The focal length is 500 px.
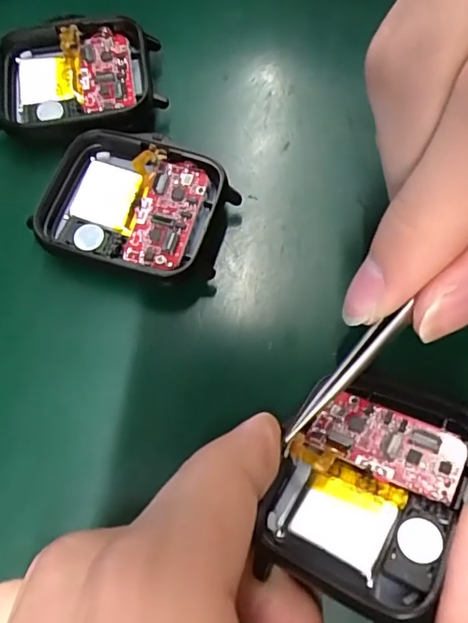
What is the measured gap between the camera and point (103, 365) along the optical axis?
119 mm

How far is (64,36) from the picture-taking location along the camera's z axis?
147 mm

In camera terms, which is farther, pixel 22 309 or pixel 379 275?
pixel 22 309

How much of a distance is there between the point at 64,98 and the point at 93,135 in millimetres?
20

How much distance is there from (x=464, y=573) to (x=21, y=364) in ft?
0.33

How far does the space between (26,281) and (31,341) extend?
1.5cm

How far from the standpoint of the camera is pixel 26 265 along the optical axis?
0.12m

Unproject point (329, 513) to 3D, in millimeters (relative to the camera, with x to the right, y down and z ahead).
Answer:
(18, 38, 94)

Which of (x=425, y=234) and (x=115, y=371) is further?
(x=115, y=371)

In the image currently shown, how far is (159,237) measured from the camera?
0.12 meters

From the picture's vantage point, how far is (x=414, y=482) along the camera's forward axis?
95 mm

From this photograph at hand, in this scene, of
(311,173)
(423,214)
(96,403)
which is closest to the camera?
(423,214)

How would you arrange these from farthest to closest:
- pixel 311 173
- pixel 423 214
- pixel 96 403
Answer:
1. pixel 311 173
2. pixel 96 403
3. pixel 423 214

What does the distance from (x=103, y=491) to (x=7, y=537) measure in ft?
0.07

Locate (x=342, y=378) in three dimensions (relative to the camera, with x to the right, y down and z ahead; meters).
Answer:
(0.022, 0.014, 0.102)

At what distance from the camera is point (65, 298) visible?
123mm

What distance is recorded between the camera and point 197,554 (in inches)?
2.44

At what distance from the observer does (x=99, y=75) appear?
0.469ft

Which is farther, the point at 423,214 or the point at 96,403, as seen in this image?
the point at 96,403

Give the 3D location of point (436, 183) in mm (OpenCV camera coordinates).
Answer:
(35, -22, 85)

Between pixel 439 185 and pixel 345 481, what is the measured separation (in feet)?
0.19

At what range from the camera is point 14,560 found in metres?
0.10
